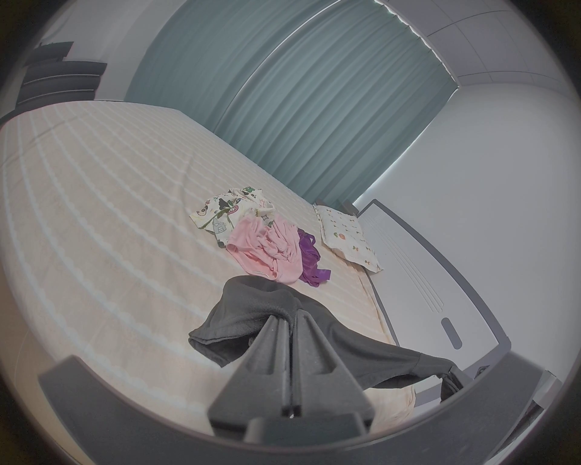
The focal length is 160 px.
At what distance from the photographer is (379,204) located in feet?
4.269

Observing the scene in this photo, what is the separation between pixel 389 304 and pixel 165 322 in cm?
96.1

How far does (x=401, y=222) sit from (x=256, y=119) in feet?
5.245

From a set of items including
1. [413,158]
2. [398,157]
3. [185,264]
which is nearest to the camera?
[185,264]

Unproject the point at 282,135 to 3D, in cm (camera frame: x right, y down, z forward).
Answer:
(-7.6, -98.0, 143.2)

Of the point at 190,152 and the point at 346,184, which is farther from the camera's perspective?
the point at 346,184

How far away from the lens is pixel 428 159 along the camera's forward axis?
1037 mm

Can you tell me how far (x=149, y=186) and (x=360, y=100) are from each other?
72.39 inches

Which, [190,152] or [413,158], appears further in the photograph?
[413,158]

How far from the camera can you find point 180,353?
0.171m

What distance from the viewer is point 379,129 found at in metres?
1.327

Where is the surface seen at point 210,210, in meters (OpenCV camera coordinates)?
(-0.226, -0.063, 0.416)

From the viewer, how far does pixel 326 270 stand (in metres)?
0.574

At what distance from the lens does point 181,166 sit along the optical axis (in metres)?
0.500

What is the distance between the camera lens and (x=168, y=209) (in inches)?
13.52

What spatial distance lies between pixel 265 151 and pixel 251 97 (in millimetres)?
580

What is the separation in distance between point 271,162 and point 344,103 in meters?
0.970

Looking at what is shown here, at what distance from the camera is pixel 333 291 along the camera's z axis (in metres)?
0.601

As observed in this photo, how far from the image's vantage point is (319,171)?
161.1cm

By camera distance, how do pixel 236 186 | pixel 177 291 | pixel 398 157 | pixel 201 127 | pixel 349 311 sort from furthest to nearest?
pixel 398 157
pixel 201 127
pixel 236 186
pixel 349 311
pixel 177 291

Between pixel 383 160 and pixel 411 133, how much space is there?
0.475m

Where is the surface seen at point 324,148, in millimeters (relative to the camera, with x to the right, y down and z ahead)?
(356, -862, 1486)

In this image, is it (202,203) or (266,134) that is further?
(266,134)
